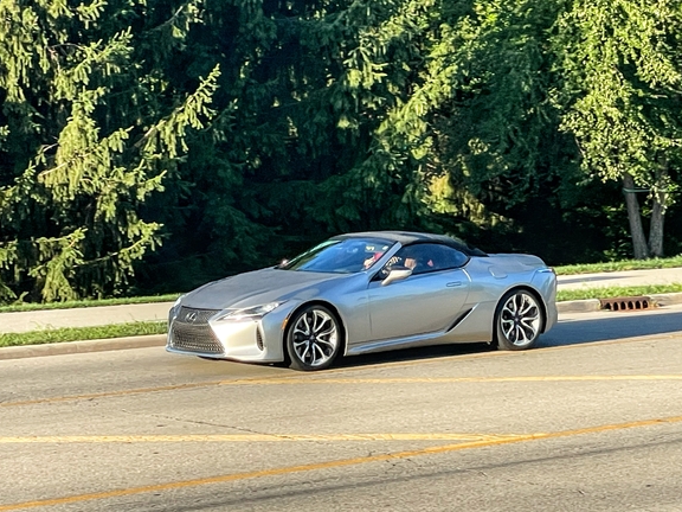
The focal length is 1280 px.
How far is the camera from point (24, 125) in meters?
30.8

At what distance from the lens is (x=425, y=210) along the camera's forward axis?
36418mm

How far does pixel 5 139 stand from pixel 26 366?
17735 mm

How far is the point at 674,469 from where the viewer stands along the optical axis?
794cm

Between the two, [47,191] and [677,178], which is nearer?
[47,191]

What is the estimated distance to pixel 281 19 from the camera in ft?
124

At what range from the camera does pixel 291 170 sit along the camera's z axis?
40.0 m

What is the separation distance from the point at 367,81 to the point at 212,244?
20.9 ft

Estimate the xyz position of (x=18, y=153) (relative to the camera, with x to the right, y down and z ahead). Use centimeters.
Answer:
(-791, -251, 3137)

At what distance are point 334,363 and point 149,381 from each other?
1969mm

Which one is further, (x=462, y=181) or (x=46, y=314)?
(x=462, y=181)

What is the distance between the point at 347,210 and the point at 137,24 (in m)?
7.87

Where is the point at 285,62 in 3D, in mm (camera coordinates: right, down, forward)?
(-1666, -5859, 38743)

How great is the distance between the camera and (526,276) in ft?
46.6

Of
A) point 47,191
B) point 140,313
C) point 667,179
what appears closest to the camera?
point 140,313

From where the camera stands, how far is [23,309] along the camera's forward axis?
787 inches

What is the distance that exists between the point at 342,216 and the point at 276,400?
1040 inches

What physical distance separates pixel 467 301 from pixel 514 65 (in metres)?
24.6

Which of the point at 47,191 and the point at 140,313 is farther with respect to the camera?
the point at 47,191

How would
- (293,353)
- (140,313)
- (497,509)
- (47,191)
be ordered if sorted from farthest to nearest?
(47,191)
(140,313)
(293,353)
(497,509)

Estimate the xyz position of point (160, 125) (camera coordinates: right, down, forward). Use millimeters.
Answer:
(-4392, -3182, 31121)

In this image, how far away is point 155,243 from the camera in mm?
31526

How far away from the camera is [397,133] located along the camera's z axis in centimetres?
3638
